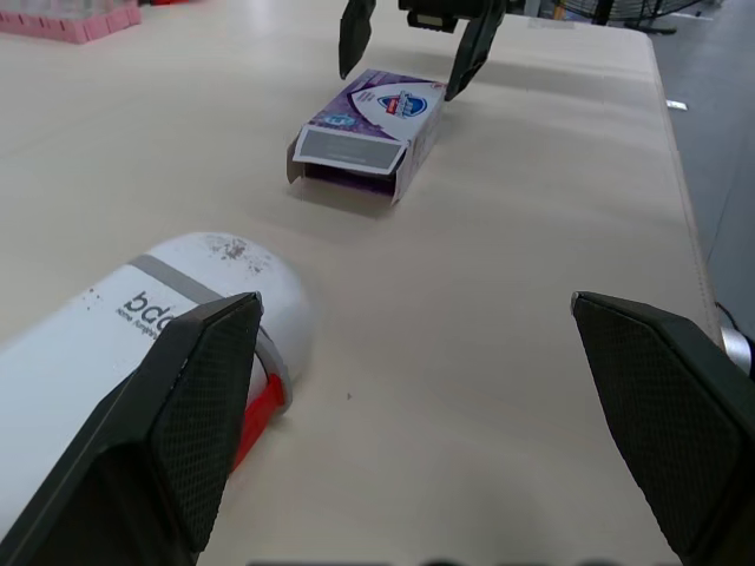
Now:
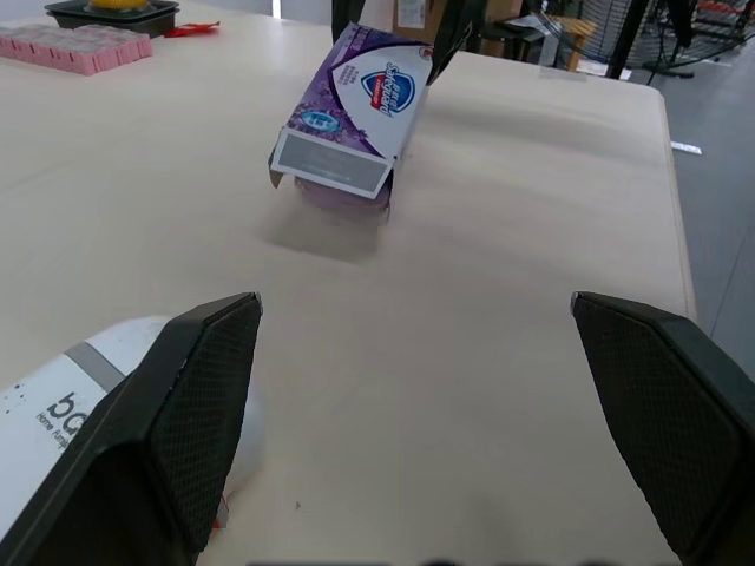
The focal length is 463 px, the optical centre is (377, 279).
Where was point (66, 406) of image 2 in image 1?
[140, 302]
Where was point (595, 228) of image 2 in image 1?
[595, 159]
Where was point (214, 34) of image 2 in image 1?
[197, 1]
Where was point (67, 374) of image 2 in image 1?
[135, 278]
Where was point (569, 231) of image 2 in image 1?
[570, 162]
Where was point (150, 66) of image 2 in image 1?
[141, 33]
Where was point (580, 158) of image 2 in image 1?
[576, 99]
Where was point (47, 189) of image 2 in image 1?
[63, 148]
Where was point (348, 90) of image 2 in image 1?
moved
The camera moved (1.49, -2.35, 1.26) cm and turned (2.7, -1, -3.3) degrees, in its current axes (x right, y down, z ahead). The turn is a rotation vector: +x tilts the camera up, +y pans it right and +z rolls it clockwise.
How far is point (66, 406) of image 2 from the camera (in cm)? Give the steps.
Same point in image 1: (140, 302)
Lens distortion: small
Without the rotation = (140, 302) rotated by (-2.7, 1, 3.3) degrees = (148, 310)
Parallax in y = 310 − 406 = -96 px
Pixels from centre = 310 − 279 = 31 px
Depth = (focal length × move down − pixels from centre × move ahead) / parallax = (463 × (-2.35) − 31 × 1.26) / (-96) = (-1088.05 − 39.06) / (-96) = -1127.11 / (-96) = 11.7 cm
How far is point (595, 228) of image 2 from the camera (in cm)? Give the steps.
Same point in image 1: (595, 159)
Lens distortion: small
Without the rotation = (595, 159) rotated by (-2.7, 1, 3.3) degrees = (609, 194)
Parallax in y = 194 − 228 = -34 px
Pixels from centre = 194 − 279 = -85 px
Depth = (focal length × move down − pixels from centre × move ahead) / parallax = (463 × (-2.35) − (-85) × 1.26) / (-34) = (-1088.05 − (-107.1)) / (-34) = -980.95 / (-34) = 28.9 cm
